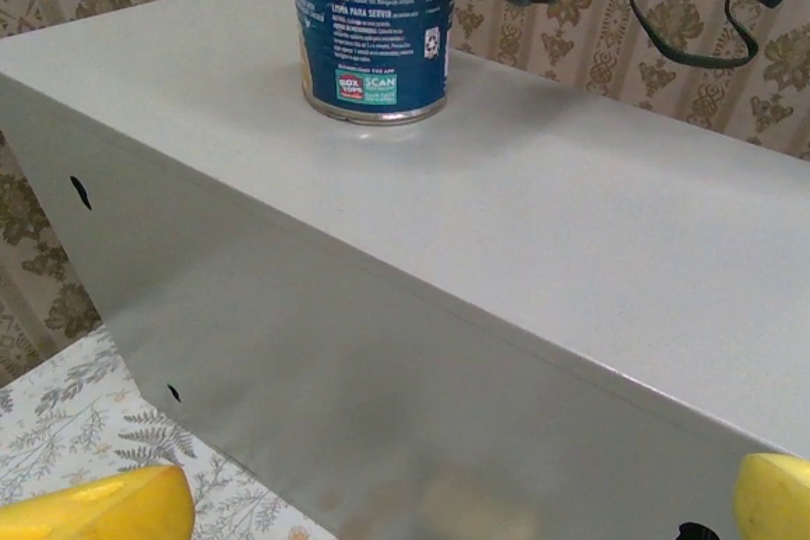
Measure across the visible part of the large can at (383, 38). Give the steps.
Physical span: about 7.3 cm
Edge pixels: (300, 38), (446, 38)
Apparent span = 446 - 300 = 146 px
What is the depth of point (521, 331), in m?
0.20
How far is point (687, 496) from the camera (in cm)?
20.0
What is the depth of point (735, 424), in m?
0.17
